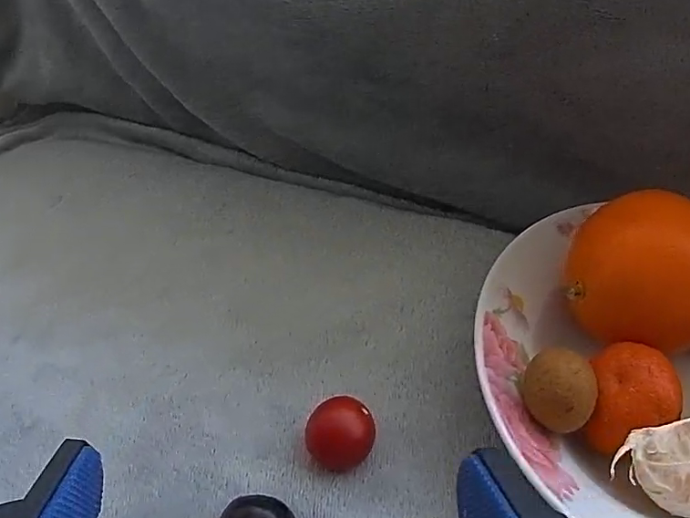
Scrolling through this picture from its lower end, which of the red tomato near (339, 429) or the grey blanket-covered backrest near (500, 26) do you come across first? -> the red tomato
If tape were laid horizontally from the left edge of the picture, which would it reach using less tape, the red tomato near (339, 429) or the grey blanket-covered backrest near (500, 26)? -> the red tomato
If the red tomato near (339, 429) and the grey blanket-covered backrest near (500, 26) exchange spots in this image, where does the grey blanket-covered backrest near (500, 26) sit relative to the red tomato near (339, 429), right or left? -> left
